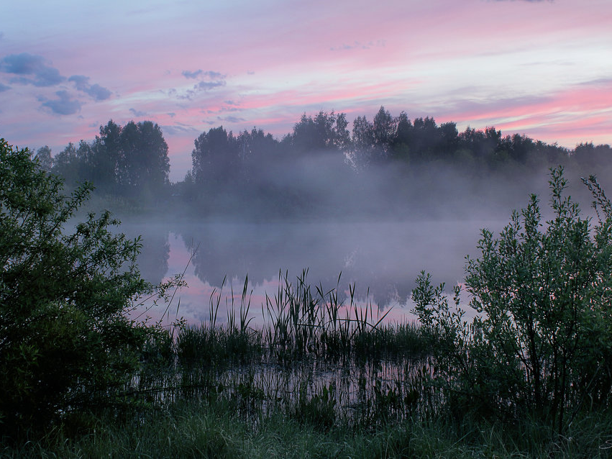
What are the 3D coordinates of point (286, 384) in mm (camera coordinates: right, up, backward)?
(-239, -1853, -5697)

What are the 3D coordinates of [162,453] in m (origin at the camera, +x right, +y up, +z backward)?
(-1.01, -1.57, -3.28)

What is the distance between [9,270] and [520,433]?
4054 mm

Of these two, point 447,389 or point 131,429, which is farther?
point 447,389

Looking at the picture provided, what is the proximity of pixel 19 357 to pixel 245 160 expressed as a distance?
6462 cm

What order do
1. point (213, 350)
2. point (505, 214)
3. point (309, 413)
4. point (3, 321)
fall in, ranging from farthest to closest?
1. point (505, 214)
2. point (213, 350)
3. point (309, 413)
4. point (3, 321)

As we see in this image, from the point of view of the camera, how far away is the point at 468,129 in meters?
66.5

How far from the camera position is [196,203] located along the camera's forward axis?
62988 millimetres

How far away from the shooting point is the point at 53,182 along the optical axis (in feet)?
13.6

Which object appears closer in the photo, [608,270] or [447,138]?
[608,270]

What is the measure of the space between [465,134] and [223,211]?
34255 mm

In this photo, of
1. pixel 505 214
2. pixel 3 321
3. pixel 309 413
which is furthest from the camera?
pixel 505 214

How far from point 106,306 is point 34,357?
1.06m

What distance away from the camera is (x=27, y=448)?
3187 millimetres

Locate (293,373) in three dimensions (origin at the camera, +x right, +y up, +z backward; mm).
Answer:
(-179, -2022, -6688)

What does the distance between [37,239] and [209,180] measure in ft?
209

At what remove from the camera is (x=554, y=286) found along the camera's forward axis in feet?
12.9

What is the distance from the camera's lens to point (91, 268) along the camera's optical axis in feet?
13.6

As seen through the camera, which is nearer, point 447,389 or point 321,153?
point 447,389

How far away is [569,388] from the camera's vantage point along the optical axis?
4.44 m

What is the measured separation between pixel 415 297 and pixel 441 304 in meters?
0.25

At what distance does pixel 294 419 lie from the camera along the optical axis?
15.6 feet

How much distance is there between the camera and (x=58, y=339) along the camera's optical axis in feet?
10.4
